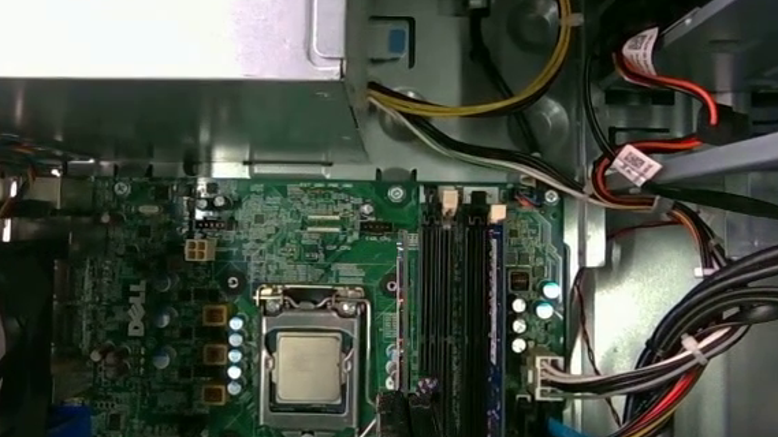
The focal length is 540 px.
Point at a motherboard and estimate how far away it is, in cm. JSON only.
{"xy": [252, 307], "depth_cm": 25.6}
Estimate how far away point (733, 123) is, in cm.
18.0
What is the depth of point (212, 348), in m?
0.249
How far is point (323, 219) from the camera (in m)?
0.258
